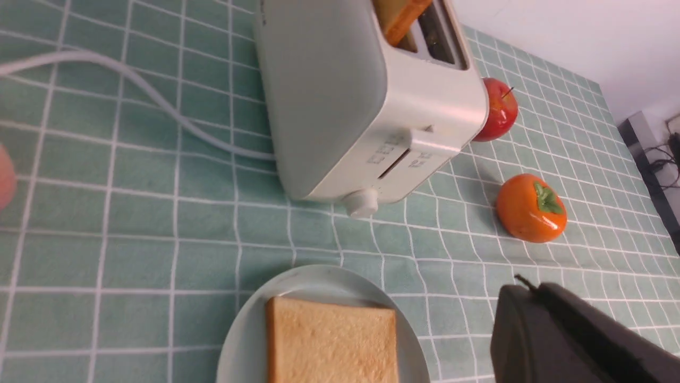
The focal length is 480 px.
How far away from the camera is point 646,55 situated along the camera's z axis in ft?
3.231

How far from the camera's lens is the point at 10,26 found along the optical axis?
1.181 feet

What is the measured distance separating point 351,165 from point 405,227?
17.2 cm

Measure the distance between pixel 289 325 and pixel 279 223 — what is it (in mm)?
100

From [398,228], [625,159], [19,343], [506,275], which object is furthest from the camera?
[625,159]

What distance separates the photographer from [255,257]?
0.394 meters

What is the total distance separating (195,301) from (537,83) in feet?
2.550

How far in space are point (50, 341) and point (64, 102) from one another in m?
0.174

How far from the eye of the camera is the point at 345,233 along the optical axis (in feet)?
1.512

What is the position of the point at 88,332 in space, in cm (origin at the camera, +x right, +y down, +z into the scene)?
(-16.1, 8.5, 30.5)

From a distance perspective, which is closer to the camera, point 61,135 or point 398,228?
point 61,135

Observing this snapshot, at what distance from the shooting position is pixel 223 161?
0.416 metres

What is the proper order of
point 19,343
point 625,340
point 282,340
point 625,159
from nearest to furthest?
point 625,340 < point 19,343 < point 282,340 < point 625,159

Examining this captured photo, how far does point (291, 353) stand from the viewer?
343 mm

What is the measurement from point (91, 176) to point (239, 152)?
12.1 centimetres

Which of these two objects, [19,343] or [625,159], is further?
[625,159]

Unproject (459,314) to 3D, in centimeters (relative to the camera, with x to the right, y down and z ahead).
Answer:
(12.3, 12.3, 50.8)

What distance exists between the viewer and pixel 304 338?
0.353 m

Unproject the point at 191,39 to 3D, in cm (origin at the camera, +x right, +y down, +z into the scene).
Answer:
(-14.3, -15.0, 45.6)

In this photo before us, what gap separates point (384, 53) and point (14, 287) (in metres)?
0.275

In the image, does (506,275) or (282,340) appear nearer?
(282,340)

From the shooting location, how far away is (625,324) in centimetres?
70.1

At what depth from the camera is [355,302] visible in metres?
0.421
